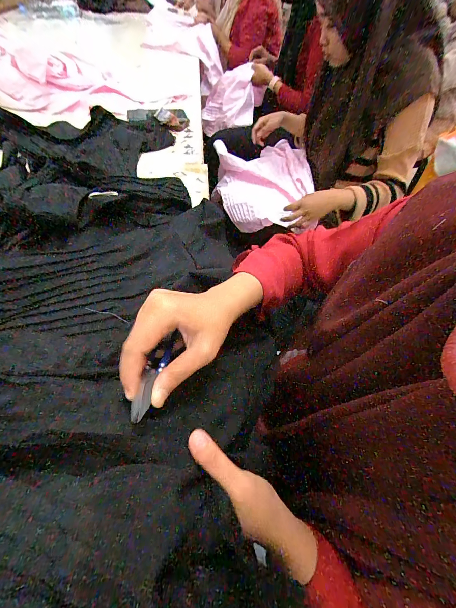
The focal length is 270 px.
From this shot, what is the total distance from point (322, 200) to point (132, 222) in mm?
524

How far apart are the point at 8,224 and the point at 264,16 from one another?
1601 mm

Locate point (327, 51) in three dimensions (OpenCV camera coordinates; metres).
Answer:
(0.260, -0.658, 0.696)

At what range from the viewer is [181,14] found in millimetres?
1719

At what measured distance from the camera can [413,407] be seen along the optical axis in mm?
272

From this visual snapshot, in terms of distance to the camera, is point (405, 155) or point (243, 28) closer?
point (405, 155)

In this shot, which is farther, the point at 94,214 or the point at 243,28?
the point at 243,28

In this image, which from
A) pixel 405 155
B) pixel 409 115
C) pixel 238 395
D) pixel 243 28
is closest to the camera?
pixel 238 395

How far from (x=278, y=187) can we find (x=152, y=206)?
1.912ft

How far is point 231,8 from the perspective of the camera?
1.168 metres

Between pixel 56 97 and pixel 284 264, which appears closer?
pixel 284 264

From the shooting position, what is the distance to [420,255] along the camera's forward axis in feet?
0.845

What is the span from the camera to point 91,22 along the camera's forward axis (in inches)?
59.58

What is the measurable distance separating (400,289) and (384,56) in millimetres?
663

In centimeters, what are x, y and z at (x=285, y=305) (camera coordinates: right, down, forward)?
(7.1, 0.2, 32.8)

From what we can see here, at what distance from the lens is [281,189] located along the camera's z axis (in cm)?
91.7

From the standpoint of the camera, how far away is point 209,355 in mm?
222

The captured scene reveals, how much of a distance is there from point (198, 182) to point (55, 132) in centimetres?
34.1

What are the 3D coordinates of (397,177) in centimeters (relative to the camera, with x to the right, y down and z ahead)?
(48.5, -36.3, 76.4)

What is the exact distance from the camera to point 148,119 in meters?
0.710

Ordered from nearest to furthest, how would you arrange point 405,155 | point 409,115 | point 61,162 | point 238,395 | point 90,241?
point 238,395
point 90,241
point 61,162
point 409,115
point 405,155

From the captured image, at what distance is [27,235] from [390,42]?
81.9cm

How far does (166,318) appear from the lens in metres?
0.207
